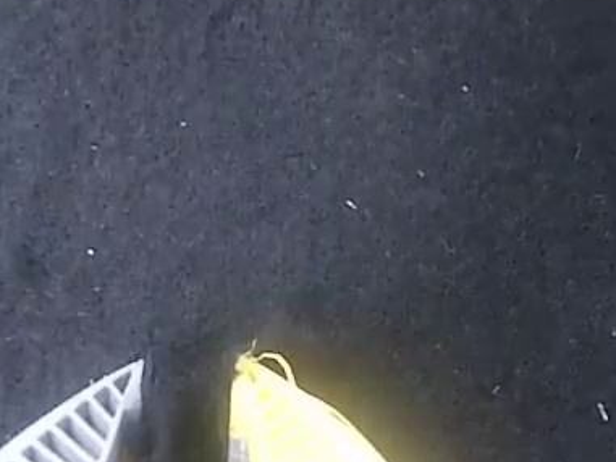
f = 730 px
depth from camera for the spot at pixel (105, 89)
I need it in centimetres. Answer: About 14 cm
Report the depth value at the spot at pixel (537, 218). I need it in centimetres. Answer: About 14 cm
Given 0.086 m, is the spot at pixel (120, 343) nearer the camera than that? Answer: No
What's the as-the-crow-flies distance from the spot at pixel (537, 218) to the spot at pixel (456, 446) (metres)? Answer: About 0.04 m
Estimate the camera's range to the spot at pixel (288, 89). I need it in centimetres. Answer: About 14 cm
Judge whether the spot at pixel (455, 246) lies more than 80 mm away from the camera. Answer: Yes
